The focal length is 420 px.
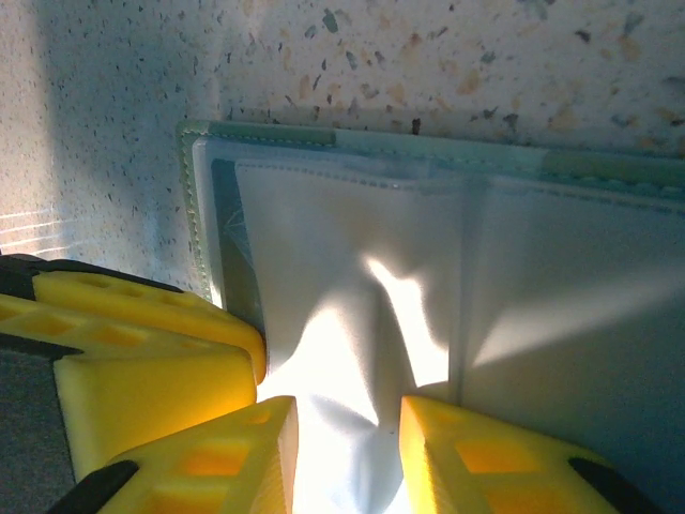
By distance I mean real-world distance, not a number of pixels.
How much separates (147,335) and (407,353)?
0.183ft

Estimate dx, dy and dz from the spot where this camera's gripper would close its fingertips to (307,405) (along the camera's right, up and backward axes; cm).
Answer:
(-1.1, -0.4, -2.0)

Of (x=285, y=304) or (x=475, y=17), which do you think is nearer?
(x=475, y=17)

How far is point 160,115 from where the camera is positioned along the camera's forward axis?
0.467 ft

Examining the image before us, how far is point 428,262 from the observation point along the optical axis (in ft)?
0.25

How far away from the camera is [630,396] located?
6.2 cm

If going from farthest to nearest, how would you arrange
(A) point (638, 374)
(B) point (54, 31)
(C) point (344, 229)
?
(B) point (54, 31) → (C) point (344, 229) → (A) point (638, 374)

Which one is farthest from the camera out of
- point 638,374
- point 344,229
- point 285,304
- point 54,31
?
point 54,31

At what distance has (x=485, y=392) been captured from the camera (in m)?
0.08

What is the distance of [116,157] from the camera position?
0.587 feet

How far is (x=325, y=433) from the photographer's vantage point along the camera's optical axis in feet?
0.36

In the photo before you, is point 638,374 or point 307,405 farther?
point 307,405

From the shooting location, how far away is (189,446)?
6.9cm

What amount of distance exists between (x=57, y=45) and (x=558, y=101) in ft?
0.72

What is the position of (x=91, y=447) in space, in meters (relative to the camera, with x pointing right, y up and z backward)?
(-0.044, -0.032, -0.072)

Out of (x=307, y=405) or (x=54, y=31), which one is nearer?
(x=307, y=405)

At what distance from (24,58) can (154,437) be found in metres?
0.25

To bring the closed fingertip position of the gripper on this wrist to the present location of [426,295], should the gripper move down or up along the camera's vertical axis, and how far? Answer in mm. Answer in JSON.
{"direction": "up", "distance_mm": 28}

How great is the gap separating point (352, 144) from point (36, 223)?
1.082 ft

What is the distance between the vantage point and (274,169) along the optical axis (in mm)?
97

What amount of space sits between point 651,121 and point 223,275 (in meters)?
0.11

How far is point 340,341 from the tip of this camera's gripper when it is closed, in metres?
0.02

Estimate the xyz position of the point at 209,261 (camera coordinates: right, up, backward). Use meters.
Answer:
(-0.043, 0.000, -0.134)

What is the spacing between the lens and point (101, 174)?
0.20 m

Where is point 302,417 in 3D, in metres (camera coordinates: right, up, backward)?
(-0.011, -0.043, -0.115)

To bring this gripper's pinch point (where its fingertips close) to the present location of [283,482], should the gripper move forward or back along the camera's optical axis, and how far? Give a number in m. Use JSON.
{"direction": "back", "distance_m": 0.018}
